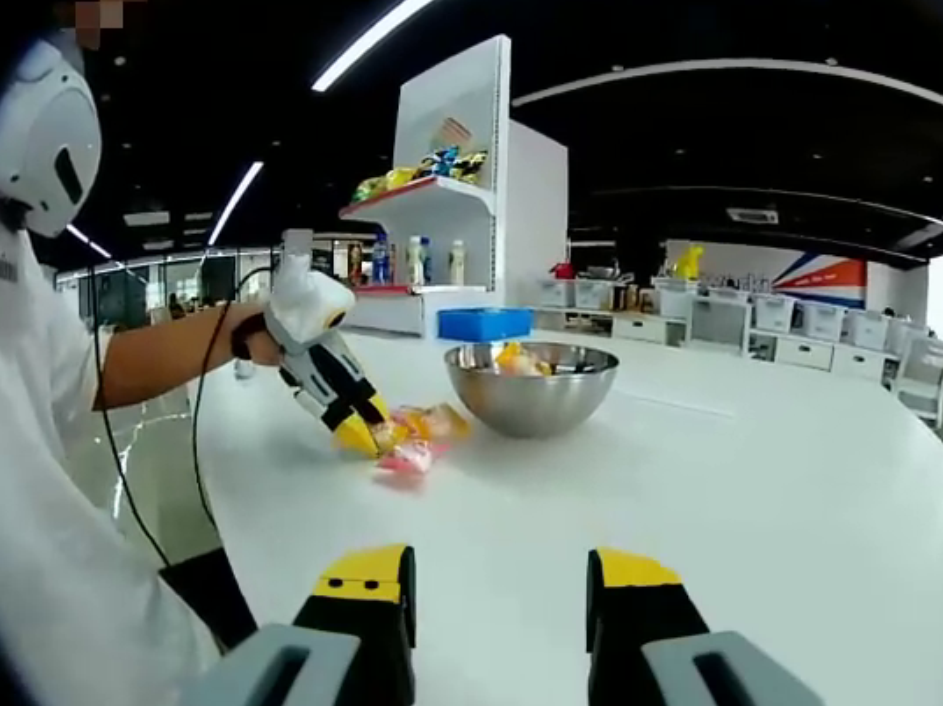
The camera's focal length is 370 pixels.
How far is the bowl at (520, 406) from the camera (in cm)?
38.0
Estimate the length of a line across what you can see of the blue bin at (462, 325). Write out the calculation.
True size ≈ 30.5 cm
Edges: (439, 324), (531, 324)
Apparent size = 531 − 439 = 92 px
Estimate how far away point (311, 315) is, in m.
0.299
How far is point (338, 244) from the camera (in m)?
5.837
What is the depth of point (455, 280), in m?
1.347
